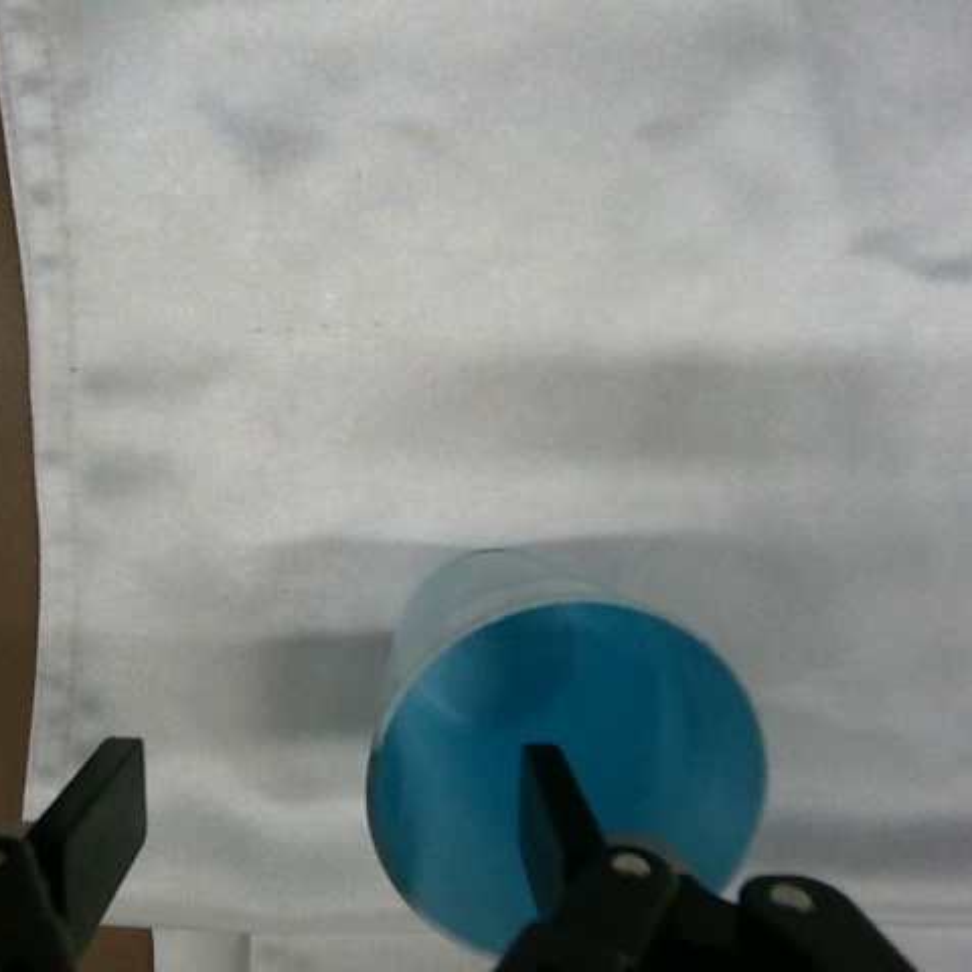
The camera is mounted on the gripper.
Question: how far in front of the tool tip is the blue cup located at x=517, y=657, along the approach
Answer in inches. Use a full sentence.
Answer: Along where the gripper points, the separation between its tips and the blue cup located at x=517, y=657 is 2.5 in.

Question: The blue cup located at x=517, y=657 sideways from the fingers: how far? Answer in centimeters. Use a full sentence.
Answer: Compared with the fingertips, the blue cup located at x=517, y=657 sits off to the side by 4.9 cm right.

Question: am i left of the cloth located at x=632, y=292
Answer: yes

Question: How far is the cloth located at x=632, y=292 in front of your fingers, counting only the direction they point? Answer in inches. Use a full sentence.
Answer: Moving straight along its axis, the tool tip reaches the level of the cloth located at x=632, y=292 after 2.4 in.

